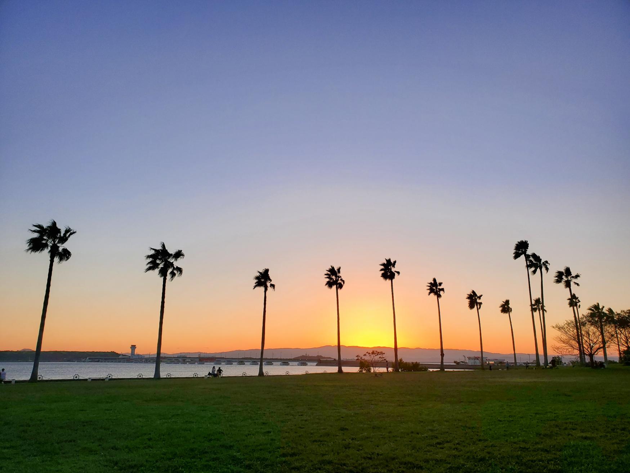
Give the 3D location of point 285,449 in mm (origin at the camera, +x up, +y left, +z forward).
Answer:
(-8892, 1222, 17562)

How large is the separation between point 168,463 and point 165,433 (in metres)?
3.96

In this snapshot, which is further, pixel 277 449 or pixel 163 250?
pixel 163 250

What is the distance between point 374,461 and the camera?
16.2 meters

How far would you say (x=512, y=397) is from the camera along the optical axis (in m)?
29.7

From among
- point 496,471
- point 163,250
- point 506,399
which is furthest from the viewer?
point 163,250

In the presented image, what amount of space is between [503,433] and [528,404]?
344 inches

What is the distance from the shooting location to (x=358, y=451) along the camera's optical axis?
17203mm

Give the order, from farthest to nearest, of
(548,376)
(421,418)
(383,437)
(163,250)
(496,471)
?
(163,250) > (548,376) > (421,418) > (383,437) > (496,471)

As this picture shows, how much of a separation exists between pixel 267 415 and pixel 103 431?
8395 mm

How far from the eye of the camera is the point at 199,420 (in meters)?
22.4

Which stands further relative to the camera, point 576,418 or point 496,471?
point 576,418

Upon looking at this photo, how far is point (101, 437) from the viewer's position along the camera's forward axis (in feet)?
63.0

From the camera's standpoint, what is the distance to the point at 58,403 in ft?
90.4

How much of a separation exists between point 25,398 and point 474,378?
45.6 metres

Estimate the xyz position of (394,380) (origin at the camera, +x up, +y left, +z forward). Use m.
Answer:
(-17.26, -9.53, 50.44)

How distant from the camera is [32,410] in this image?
24.8 metres

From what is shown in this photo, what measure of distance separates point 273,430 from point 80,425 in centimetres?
988

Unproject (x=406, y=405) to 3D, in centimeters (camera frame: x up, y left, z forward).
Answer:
(-1077, -580, 2670)

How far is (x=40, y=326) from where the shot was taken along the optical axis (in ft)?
161

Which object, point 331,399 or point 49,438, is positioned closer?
point 49,438

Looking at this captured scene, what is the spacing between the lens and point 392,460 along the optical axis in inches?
637

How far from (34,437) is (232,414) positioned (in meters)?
9.57
